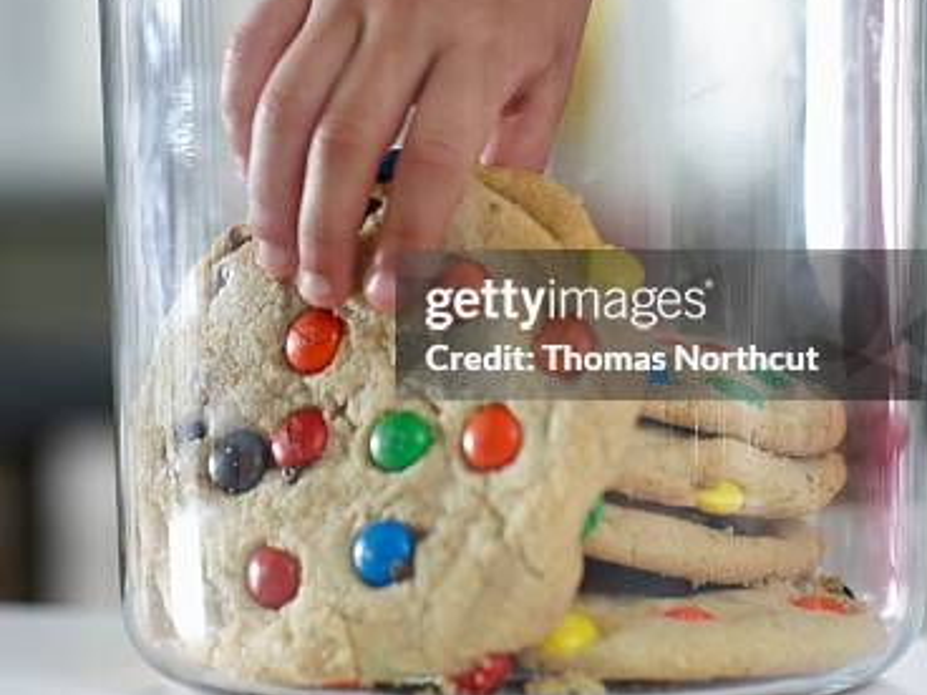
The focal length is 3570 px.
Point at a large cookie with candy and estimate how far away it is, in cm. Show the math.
Location: (356, 479)
Endpoints: (139, 545), (633, 404)
Span in pixels = sqrt((633 - 139)**2 + (545 - 404)**2) = 514 px
Physical span ~ 11.0 cm
Distance = focal length * physical span / span in pixels = 3570 * 11.0 / 514 = 76.4 cm
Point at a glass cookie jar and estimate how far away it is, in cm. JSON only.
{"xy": [646, 207], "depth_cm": 77.3}
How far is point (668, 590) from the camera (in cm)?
76.4
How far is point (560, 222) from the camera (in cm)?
76.8
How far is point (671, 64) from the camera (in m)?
0.781
